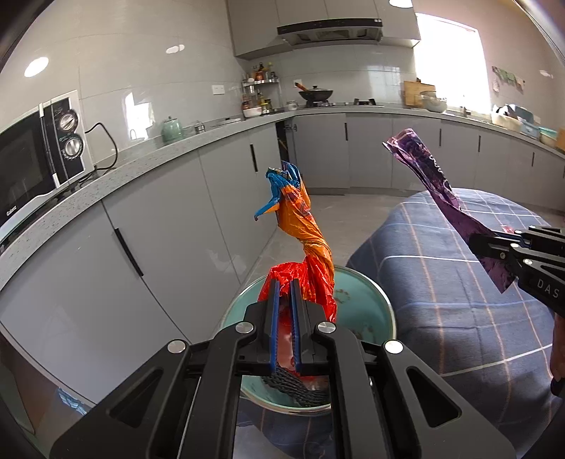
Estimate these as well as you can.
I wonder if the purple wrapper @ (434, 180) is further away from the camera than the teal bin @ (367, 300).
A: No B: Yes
A
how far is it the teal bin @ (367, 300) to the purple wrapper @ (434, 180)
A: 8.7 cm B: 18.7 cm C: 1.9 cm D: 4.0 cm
B
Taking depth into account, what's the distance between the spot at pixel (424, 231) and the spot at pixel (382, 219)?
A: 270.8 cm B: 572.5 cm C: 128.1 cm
C
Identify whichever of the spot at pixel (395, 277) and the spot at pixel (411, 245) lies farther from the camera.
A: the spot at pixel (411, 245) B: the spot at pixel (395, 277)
A
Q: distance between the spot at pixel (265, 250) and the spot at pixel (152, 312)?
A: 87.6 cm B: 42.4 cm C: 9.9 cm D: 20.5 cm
A
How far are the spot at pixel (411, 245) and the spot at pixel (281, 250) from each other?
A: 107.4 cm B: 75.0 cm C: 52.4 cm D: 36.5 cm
A
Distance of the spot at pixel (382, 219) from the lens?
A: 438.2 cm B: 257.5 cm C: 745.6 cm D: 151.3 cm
D
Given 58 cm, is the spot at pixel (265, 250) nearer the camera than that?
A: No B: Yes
A
